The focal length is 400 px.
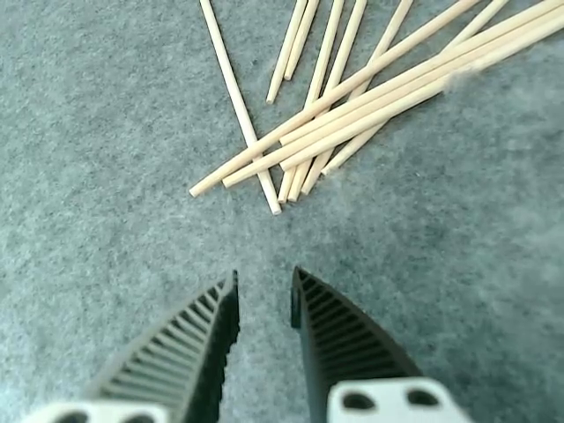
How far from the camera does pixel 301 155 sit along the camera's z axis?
0.511 feet

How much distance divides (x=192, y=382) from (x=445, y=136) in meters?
0.12

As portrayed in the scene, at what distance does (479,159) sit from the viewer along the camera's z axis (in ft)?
0.48

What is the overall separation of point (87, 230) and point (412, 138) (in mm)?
144

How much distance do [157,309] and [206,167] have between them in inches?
2.44

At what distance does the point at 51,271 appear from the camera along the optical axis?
179mm

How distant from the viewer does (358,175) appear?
15.5cm

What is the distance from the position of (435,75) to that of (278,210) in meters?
0.08

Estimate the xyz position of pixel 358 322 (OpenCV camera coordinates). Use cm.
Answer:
(2.3, 3.1, 10.8)

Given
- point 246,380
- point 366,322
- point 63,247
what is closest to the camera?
point 366,322

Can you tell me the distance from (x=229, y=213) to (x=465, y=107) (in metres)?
0.10

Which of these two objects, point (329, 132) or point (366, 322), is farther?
point (329, 132)

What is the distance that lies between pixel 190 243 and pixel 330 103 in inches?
3.17

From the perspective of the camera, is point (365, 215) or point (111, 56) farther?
point (111, 56)

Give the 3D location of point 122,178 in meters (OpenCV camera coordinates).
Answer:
(-0.071, -0.014, 0.186)

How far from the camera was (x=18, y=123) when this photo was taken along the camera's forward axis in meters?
0.22

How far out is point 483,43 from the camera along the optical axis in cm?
15.3

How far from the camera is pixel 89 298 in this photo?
16.8 centimetres

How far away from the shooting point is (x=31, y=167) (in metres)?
0.21

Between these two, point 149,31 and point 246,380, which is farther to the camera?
point 149,31

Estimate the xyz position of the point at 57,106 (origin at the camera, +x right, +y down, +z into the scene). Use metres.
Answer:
(-0.116, -0.054, 0.216)

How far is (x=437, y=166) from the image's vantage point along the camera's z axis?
14.9 cm

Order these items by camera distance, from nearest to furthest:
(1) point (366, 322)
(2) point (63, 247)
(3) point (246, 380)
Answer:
(1) point (366, 322), (3) point (246, 380), (2) point (63, 247)
